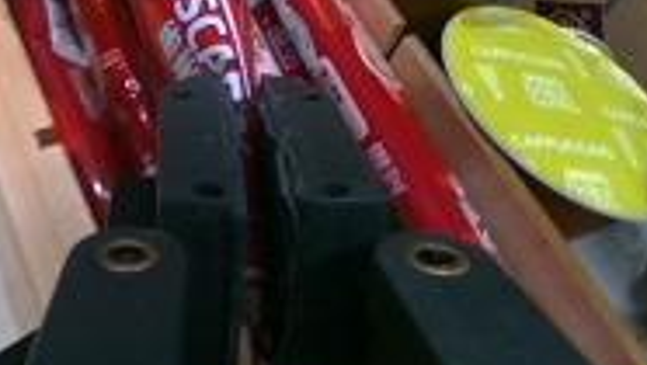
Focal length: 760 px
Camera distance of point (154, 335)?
About 0.061 m.

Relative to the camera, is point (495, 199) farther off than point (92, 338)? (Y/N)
Y.

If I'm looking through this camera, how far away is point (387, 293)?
About 0.072 m.

